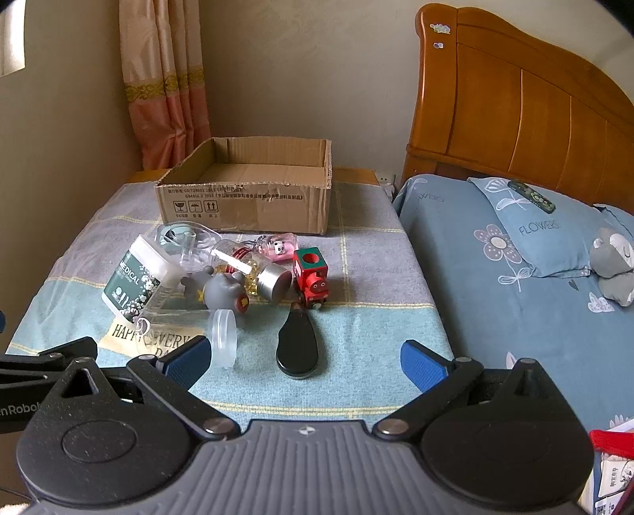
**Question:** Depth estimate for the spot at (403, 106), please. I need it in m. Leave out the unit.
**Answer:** 0.911

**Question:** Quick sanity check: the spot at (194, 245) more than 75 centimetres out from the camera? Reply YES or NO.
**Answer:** NO.

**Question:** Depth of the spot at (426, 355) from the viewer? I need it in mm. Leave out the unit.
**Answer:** 110

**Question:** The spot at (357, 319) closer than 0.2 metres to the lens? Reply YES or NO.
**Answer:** NO.

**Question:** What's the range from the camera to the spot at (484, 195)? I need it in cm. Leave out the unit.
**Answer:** 78.4

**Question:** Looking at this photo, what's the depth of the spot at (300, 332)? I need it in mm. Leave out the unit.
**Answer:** 289

